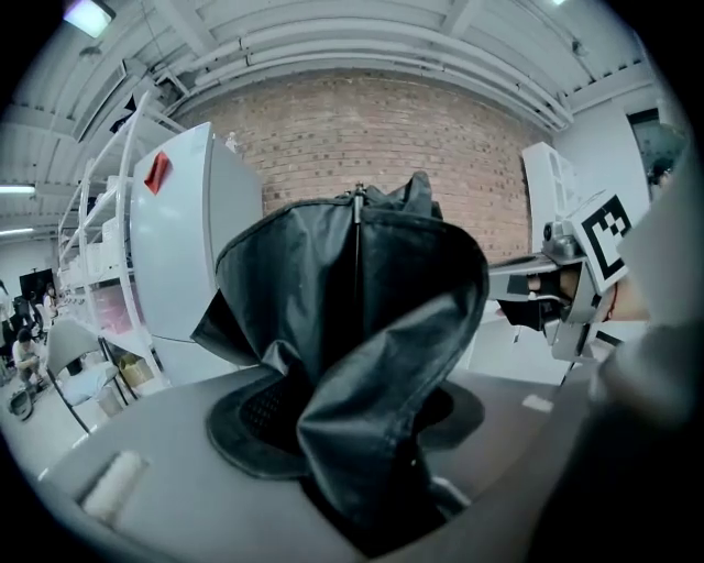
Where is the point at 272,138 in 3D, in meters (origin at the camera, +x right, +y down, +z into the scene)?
(-0.555, -1.009, 0.914)

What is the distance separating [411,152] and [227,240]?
1275 millimetres

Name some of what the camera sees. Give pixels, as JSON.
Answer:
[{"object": "crumpled black fabric", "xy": [352, 329]}]

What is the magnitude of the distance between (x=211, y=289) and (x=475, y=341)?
1106 mm

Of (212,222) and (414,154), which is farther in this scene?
(414,154)

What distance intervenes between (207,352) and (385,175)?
1381mm

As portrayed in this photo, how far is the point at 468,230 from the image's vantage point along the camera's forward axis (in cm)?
110.5

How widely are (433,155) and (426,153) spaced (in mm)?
65

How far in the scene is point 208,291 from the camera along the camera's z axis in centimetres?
47.9

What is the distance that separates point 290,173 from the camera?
97.4cm

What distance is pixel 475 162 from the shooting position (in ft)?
3.315

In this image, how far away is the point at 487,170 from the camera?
3.368ft

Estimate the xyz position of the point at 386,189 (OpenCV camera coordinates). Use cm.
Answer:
(24.7, -59.8, 102.6)

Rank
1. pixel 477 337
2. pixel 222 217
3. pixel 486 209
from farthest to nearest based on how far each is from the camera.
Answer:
pixel 486 209 → pixel 477 337 → pixel 222 217

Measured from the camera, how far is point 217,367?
21.02 inches

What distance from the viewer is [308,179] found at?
3.246ft

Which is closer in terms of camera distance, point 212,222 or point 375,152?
point 212,222

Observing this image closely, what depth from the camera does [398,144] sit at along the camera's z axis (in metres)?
0.970
